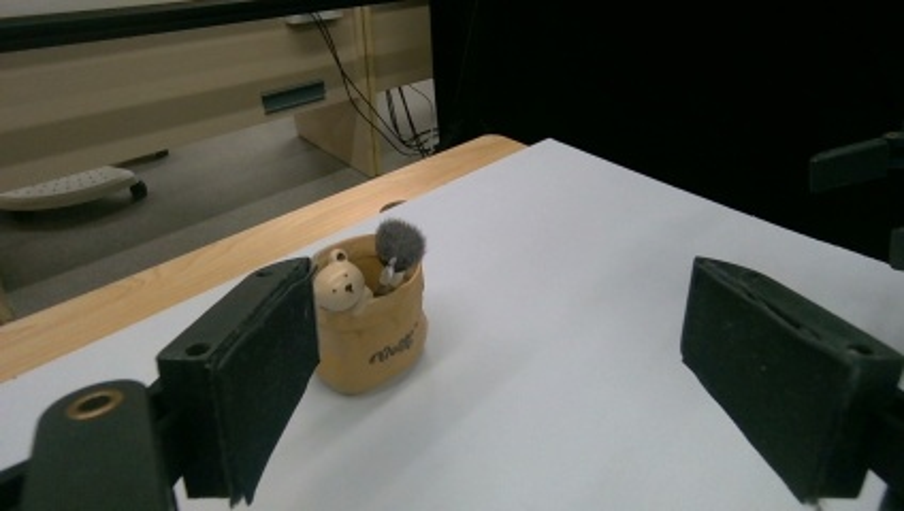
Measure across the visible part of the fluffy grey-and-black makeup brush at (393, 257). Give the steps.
Actual size: about 2.1 cm
Edge pixels: (378, 257), (421, 257)
Size in pixels = 421 - 378 = 43 px
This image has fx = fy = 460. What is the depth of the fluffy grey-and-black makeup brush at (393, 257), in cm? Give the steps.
Distance from the camera = focal length * actual size / size in pixels = 460 * 2.1 / 43 = 22.5 cm
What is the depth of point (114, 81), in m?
1.135
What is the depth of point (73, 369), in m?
0.318
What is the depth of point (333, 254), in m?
0.254
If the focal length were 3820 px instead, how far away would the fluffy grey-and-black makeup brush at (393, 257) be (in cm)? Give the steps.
Distance from the camera = focal length * actual size / size in pixels = 3820 * 2.1 / 43 = 186.6 cm
